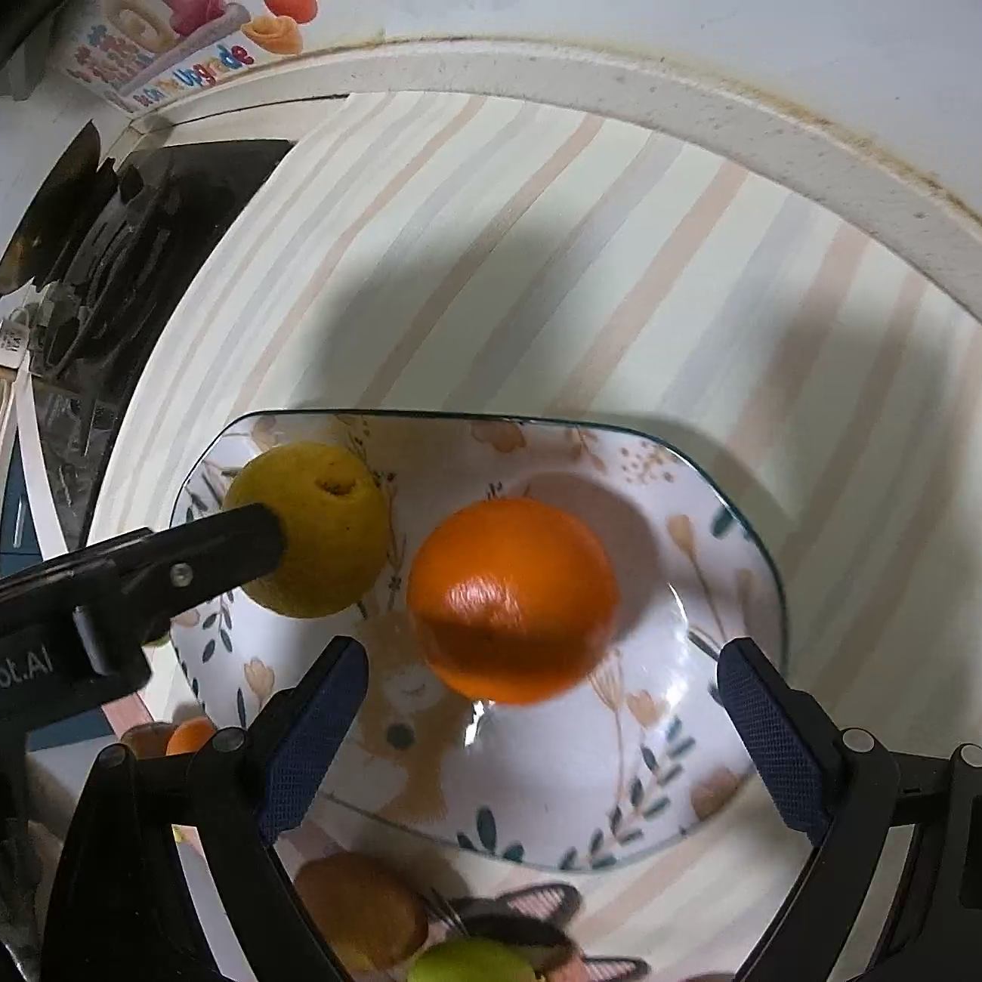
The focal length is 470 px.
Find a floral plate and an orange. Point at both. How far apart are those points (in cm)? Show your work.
Floral plate: pixel (695, 755), depth ≈ 13.7 cm
Orange: pixel (511, 600), depth ≈ 11.5 cm
Gap across the image ≈ 8.5 cm
Depth gap = 13.7 − 11.5 = 2.2 cm
Straight-line distance = √(gap across the image² + depth gap²) = √(8.5² + 2.2²) = 8.8 cm
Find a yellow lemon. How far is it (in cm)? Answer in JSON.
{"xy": [325, 529], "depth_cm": 13.1}
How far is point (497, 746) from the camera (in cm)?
16.2
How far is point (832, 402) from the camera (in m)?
0.151
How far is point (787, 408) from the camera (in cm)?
15.5
